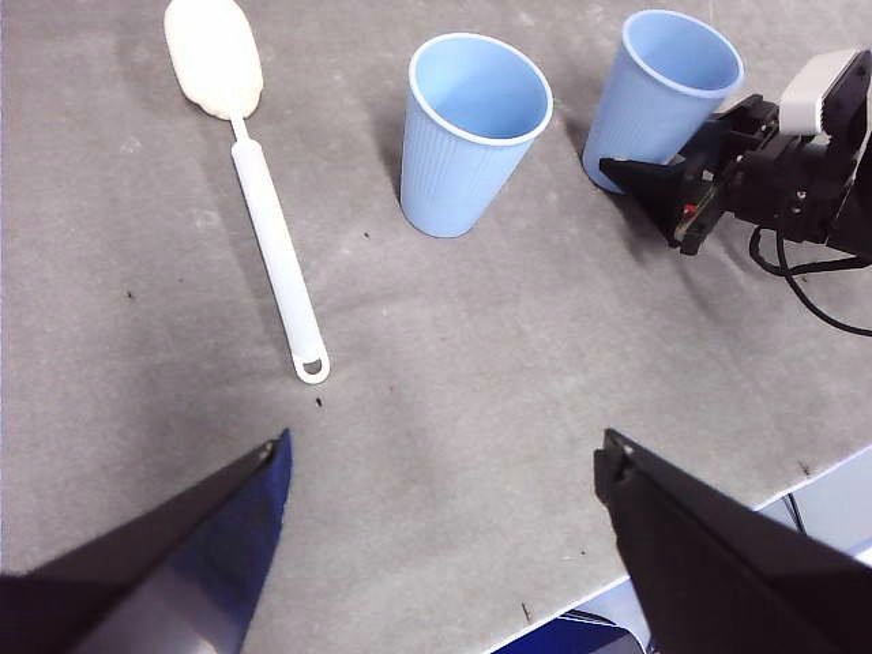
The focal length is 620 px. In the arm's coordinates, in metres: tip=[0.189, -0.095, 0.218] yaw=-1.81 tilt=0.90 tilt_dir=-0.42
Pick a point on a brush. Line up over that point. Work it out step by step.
Brush: at (260, 206)
Where the gripper would land: (351, 587)
Offset right in the picture ≈ -0.074 m
Offset up in the picture ≈ 0.210 m
Picture right, in the arm's axes = (cos(yaw), sin(yaw)) = (cos(-1.81), sin(-1.81)) = (-0.237, -0.972)
Picture up, in the arm's axes = (-sin(yaw), cos(yaw)) = (0.972, -0.237)
Move = offset right × picture right + offset up × picture up = -0.074 × (-0.237, -0.972) + 0.210 × (0.972, -0.237) = (0.222, 0.022) m
New position = tip + move = (0.189, -0.095) + (0.222, 0.022) = (0.411, -0.073) m
Distance to move = √(0.222² + 0.022²) = 0.223 m
Lined up to begin with (within 0.02 m)? 0.223 ≥ 0.02, so no
